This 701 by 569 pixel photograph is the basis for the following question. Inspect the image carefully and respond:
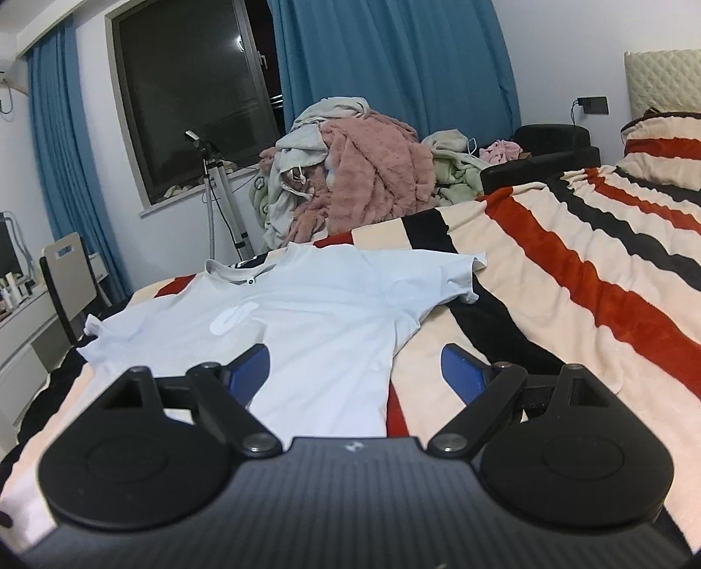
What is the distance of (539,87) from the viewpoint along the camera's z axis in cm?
142.7

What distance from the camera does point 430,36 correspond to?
148.9cm

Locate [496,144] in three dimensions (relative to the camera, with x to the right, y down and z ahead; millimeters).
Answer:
(713, -654, 1468)

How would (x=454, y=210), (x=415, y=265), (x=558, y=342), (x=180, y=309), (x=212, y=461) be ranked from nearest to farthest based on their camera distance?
(x=212, y=461) → (x=558, y=342) → (x=415, y=265) → (x=180, y=309) → (x=454, y=210)

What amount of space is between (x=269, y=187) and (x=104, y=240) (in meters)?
1.23

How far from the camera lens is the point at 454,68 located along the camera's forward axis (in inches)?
62.03

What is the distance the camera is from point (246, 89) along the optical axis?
1628 mm

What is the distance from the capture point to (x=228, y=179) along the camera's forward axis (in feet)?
5.50

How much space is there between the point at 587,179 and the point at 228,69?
1.89 meters

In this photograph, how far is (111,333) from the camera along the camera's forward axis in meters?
0.52

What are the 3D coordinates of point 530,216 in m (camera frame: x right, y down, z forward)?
(0.363, -0.116, 0.605)

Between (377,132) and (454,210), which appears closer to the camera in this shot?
(454,210)

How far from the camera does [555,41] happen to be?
1114 mm

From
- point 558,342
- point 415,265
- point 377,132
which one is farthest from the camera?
point 377,132

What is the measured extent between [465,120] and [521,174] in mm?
773

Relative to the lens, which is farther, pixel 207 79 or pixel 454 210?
pixel 207 79

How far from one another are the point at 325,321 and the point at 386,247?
0.846 feet

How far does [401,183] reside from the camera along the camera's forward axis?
122.4cm

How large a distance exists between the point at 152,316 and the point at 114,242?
5.095 ft

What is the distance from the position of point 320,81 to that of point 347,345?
5.209 ft

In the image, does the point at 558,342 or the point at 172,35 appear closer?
the point at 558,342

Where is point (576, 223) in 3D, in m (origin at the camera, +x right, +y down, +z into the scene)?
(0.450, -0.100, 0.551)

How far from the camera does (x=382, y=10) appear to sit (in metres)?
1.40
